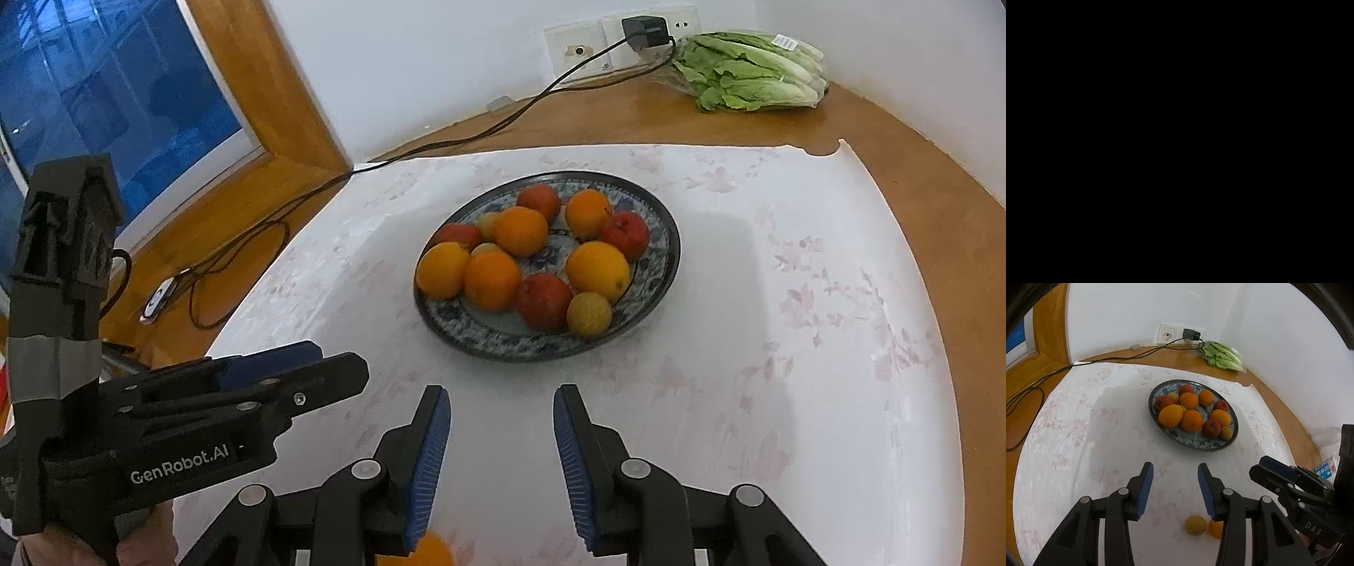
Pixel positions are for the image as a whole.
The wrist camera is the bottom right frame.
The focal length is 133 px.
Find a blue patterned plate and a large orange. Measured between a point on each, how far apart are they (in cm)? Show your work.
Blue patterned plate: pixel (1191, 443), depth ≈ 19.8 cm
Large orange: pixel (1170, 416), depth ≈ 18.9 cm
Offset across the image ≈ 5.0 cm
Depth offset = 19.8 - 18.9 = 0.9 cm
Distance = √(offset across the image² + depth offset²) = √(5.0² + 0.9²) = 5.1 cm
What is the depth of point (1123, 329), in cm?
31.8
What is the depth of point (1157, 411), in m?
0.214
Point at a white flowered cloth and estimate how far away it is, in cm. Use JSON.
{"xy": [1093, 435], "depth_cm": 17.5}
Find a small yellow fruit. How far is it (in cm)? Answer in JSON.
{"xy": [1195, 525], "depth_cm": 12.3}
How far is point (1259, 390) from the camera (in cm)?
45.0
